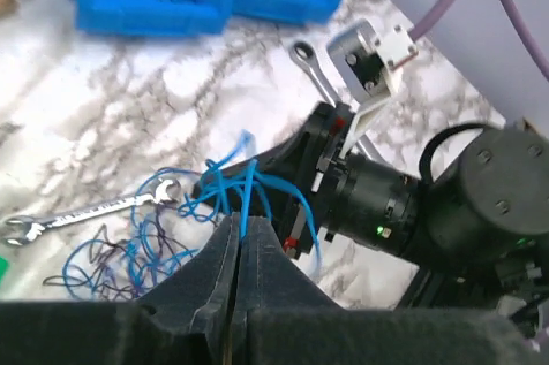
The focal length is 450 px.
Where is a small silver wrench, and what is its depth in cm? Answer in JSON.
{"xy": [157, 194], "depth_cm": 41.8}
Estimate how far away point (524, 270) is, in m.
0.28
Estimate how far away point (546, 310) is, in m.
0.56
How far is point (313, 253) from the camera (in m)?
0.46
